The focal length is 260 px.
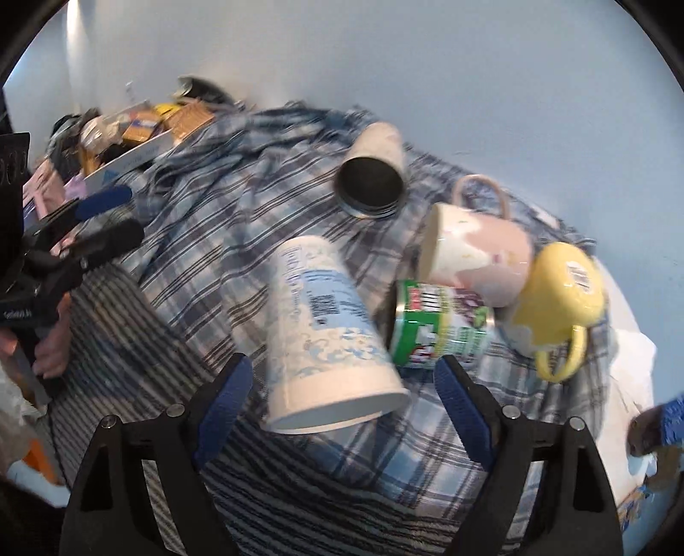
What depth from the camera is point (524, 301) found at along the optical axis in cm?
19.3

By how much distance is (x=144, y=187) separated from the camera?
303 mm

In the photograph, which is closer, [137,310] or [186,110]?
[137,310]

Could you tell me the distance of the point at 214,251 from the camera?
0.276 metres

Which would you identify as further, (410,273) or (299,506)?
(410,273)

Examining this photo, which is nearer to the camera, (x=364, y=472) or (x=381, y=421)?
(x=364, y=472)

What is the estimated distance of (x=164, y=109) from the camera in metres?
0.424

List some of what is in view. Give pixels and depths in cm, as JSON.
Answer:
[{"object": "green printed can", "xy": [440, 325], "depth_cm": 16.1}, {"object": "paper cup", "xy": [325, 325], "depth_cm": 14.2}, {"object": "pink mug", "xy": [478, 257], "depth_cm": 18.6}, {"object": "plaid cloth", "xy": [239, 223], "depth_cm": 28.1}, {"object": "yellow mug", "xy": [559, 291], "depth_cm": 15.4}]

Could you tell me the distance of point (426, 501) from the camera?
0.471ft

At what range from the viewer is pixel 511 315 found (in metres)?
0.211

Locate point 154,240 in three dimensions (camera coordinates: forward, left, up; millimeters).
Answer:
(261, 229, 56)

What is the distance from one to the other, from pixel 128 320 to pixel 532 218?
0.510 metres

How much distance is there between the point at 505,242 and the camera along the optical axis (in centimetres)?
18.5

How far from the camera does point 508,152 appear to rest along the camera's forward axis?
0.330 m

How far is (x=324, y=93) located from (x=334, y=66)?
0.067 metres

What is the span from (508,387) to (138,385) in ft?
1.048

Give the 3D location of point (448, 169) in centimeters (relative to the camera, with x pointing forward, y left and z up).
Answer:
(39.1, -18.4, 20.0)

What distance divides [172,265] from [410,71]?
0.458 meters
